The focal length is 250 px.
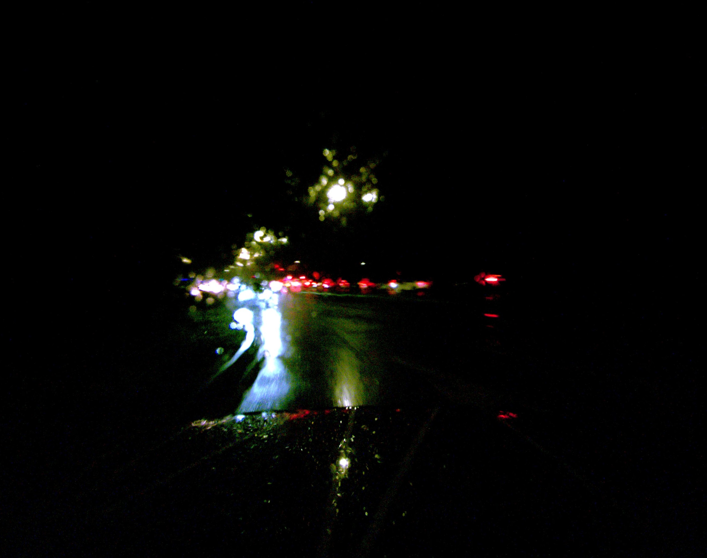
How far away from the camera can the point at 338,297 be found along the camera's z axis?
22164mm

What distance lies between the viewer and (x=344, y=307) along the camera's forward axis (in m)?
13.4

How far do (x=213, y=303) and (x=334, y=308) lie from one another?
10.4 metres

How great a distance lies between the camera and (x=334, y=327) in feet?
28.5

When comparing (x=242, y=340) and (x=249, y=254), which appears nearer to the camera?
(x=242, y=340)

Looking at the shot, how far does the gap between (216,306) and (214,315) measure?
171 inches

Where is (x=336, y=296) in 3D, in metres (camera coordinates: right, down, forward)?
(-1.76, 1.36, 23.22)

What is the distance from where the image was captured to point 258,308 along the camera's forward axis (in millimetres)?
15803

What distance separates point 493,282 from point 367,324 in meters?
13.5

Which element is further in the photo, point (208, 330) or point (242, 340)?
point (208, 330)

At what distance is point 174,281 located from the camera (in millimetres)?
18750

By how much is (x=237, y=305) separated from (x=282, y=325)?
10772 millimetres

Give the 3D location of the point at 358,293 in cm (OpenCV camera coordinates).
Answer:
(32, 102, 2102)

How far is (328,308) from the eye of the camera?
1450 centimetres

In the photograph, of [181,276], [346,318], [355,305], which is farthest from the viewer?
[181,276]

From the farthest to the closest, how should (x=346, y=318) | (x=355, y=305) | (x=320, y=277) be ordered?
(x=320, y=277)
(x=355, y=305)
(x=346, y=318)

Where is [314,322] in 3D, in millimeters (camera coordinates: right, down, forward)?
(-1609, 1617, 9868)

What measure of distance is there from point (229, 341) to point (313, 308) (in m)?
7.97

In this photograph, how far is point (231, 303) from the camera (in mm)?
20736

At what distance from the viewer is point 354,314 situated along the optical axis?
36.3ft

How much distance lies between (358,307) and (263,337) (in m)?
7.17

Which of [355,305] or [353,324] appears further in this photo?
[355,305]

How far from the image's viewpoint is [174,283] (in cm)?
1901
